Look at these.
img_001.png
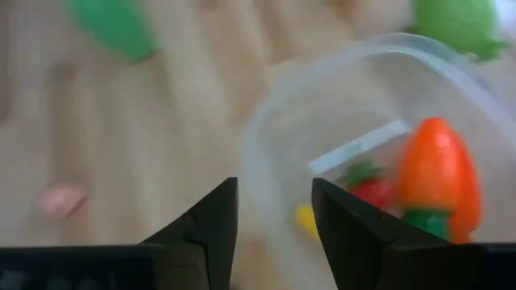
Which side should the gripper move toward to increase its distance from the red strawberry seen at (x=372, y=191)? Left
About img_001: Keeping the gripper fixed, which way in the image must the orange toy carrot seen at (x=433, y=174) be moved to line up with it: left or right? Left
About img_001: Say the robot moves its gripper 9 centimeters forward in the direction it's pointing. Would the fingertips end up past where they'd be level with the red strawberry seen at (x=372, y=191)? Yes
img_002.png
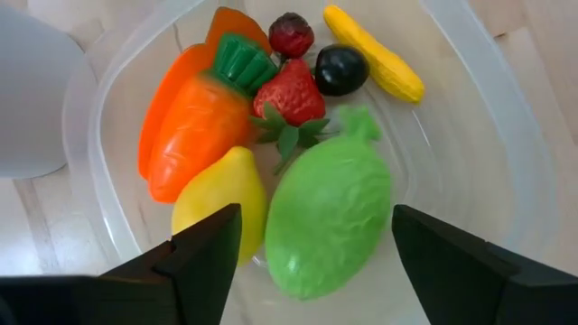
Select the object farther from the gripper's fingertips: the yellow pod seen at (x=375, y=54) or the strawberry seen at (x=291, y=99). The yellow pod
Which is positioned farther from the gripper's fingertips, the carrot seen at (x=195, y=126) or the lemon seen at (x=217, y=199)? The carrot
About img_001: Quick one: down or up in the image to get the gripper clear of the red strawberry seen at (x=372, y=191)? Up
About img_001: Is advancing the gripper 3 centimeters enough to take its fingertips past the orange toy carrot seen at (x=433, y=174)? No
